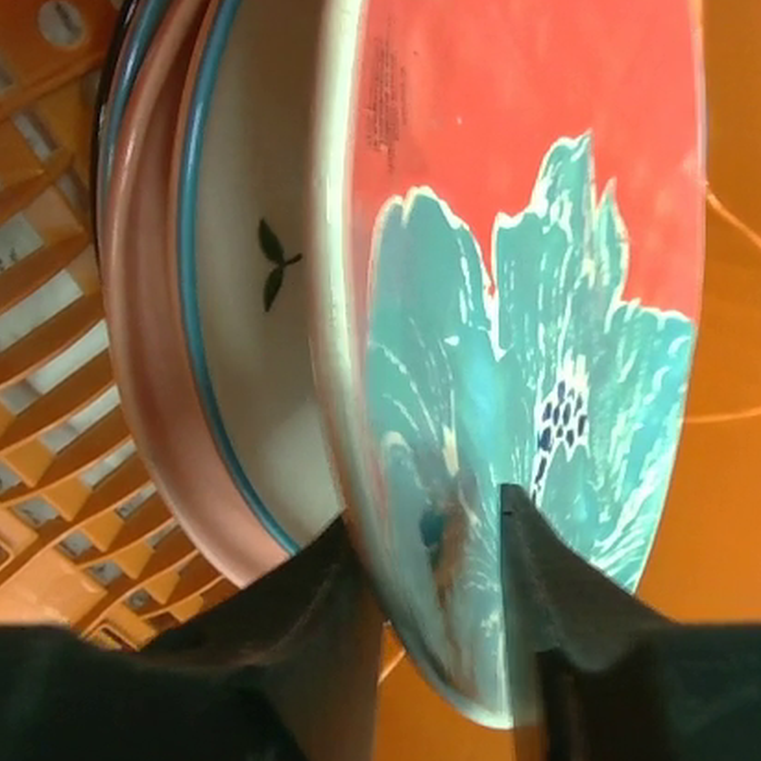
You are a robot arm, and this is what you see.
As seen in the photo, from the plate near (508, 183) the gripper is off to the left.
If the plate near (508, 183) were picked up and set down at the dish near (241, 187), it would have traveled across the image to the left.
